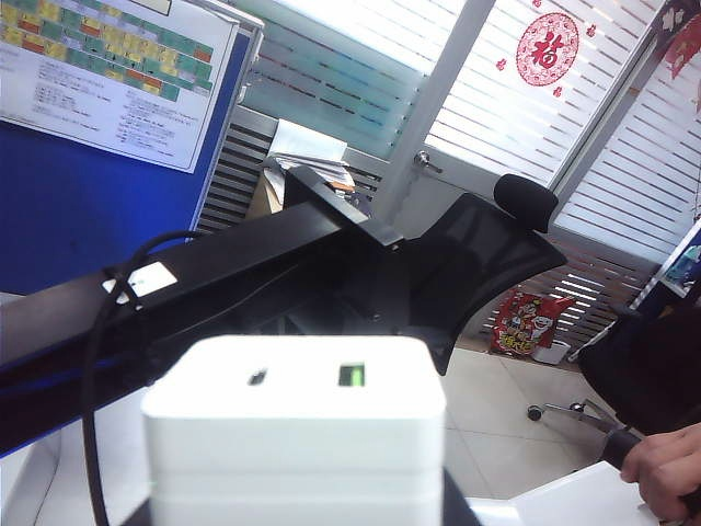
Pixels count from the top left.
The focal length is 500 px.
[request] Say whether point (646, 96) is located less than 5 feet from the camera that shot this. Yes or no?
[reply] no
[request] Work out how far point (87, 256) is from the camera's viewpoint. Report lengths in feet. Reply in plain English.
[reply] Seen from the camera, point (87, 256) lies at a depth of 2.3 feet.
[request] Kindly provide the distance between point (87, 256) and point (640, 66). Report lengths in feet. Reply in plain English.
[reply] From point (87, 256) to point (640, 66) it is 7.3 feet.
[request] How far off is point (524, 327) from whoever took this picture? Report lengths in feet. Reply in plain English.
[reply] The distance from the camera to point (524, 327) comes out to 9.0 feet.
